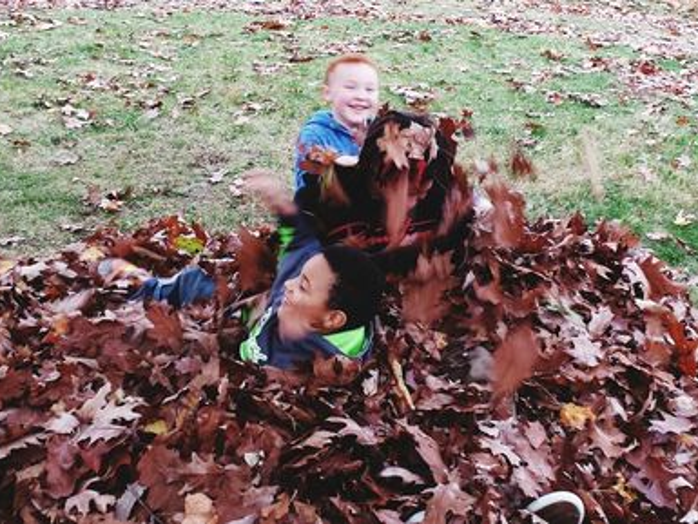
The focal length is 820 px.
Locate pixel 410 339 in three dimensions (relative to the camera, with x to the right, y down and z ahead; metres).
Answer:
(0.28, 0.35, 3.66)

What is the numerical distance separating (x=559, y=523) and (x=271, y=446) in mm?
1045

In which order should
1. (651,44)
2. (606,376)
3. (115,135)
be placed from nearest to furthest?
(606,376), (115,135), (651,44)

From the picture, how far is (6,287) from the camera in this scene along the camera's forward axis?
424 centimetres

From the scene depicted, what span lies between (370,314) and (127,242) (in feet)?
5.86

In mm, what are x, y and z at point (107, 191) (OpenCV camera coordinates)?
(-1722, -505, 5854)

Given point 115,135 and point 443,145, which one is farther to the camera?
point 115,135

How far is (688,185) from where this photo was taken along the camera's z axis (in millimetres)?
5993

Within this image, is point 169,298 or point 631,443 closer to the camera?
point 631,443

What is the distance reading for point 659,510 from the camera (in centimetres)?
300

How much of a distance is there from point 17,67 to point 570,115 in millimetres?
5443

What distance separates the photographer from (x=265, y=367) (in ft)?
11.2

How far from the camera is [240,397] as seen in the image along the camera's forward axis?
3.25m

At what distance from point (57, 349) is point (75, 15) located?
802cm

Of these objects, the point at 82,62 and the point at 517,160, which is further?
the point at 82,62

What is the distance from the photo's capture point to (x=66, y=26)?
32.4 ft

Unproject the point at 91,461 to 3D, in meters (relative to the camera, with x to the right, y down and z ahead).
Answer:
(-0.92, 0.71, 2.92)

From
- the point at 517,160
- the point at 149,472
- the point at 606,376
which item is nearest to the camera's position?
the point at 149,472

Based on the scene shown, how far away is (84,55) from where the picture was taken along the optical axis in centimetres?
879

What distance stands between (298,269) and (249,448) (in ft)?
2.84

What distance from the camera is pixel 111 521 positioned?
2.72 m

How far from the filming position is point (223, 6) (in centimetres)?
1177

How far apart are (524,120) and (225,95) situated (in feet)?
9.04
